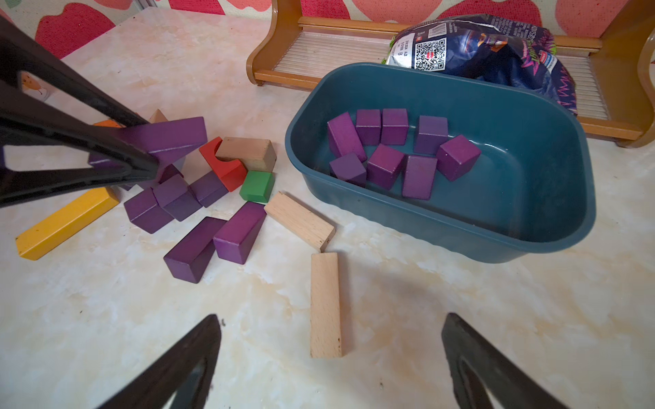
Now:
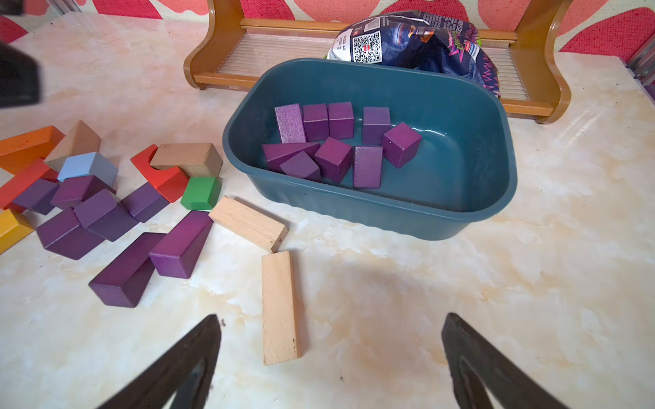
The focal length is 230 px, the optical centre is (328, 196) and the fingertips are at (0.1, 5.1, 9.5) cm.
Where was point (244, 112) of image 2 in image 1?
[305, 114]
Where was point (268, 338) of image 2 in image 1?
[315, 333]
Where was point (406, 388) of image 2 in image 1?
[446, 407]
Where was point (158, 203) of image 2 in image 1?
[220, 191]
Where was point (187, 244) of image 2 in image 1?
[245, 233]
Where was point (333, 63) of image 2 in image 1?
[393, 69]
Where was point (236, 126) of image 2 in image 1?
[297, 127]
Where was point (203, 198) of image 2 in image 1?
[260, 192]
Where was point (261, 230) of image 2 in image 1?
[311, 229]
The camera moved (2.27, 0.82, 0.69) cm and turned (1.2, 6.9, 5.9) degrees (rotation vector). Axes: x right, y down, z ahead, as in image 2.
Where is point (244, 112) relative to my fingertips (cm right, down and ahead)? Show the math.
Same point in image 1: (305, 114)
Lens distortion: small
Corrected for the turn = (305, 114) rotated by (-1.2, -6.9, -5.9) degrees = (269, 122)
Parallax in x = 269 − 244 = 25 px
Pixels from centre = 269 − 328 = -59 px
Depth = (focal length × move right − pixels from centre × move ahead) ÷ parallax = (230 × 2.27 − (-59) × 0.69) ÷ 25 = (522.1 − (-40.71)) ÷ 25 = 562.81 ÷ 25 = 22.5 cm
Right of the camera ≈ -8.3 cm
Down from the camera ≈ -7.7 cm
From the fingertips = (right, down, depth) − fingertips = (-8.3, -7.7, 22.5) − (0.1, 5.1, 9.5) = (-8.4, -12.8, 13.0) cm
Would closing now pinch that exact spot? no
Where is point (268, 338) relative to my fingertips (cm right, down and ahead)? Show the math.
Same point in image 1: (315, 333)
Lens distortion: small
Corrected for the turn = (315, 333) rotated by (-1.2, -6.9, -5.9) degrees = (301, 343)
Parallax in x = 301 − 268 = 33 px
Pixels from centre = 301 − 328 = -27 px
Depth = (focal length × move right − pixels from centre × move ahead) ÷ parallax = (230 × 2.27 − (-27) × 0.69) ÷ 33 = (522.1 − (-18.63)) ÷ 33 = 540.73 ÷ 33 = 16.4 cm
Right of the camera ≈ -4.3 cm
Down from the camera ≈ 9.5 cm
From the fingertips = (right, down, depth) − fingertips = (-4.3, 9.5, 16.4) − (0.1, 5.1, 9.5) = (-4.4, 4.4, 6.9) cm
Would closing now pinch that exact spot? no
